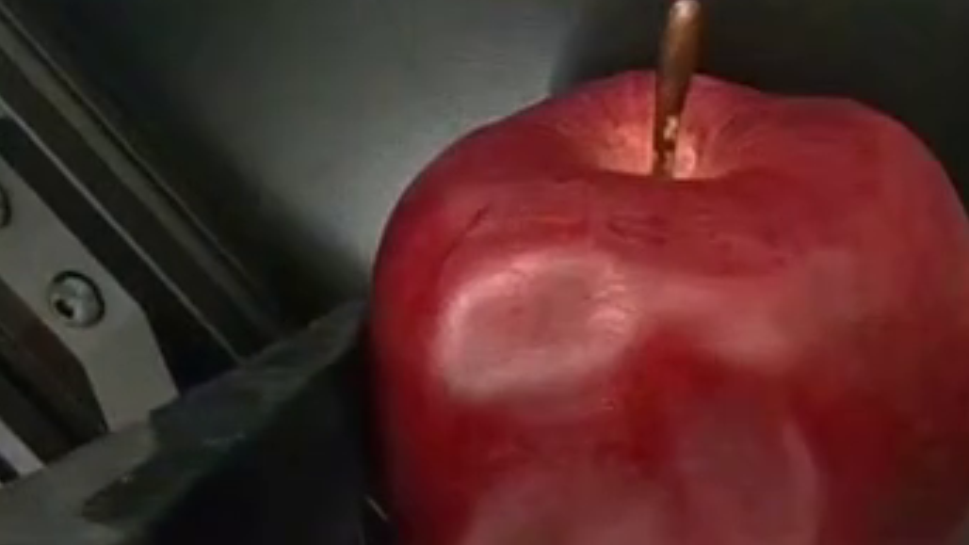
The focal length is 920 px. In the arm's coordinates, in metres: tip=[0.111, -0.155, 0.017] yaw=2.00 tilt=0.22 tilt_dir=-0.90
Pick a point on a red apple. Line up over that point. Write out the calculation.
Red apple: at (682, 354)
Spot straight below the gripper: (671, 340)
Offset right in the picture ≈ 0.005 m
Offset up in the picture ≈ 0.018 m
Picture right, in the arm's axes = (cos(yaw), sin(yaw)) = (cos(2.00), sin(2.00)) = (-0.416, 0.909)
Picture up, in the arm's axes = (-sin(yaw), cos(yaw)) = (-0.909, -0.416)
Move = offset right × picture right + offset up × picture up = 0.005 × (-0.416, 0.909) + 0.018 × (-0.909, -0.416) = (-0.018, -0.003) m
Target = tip + move = (0.111, -0.155) + (-0.018, -0.003) = (0.093, -0.158) m
Distance to move = √((-0.018)² + (-0.003)²) = 0.018 m
Lined up before moving (within 0.02 m)? 0.018 < 0.02, so yes
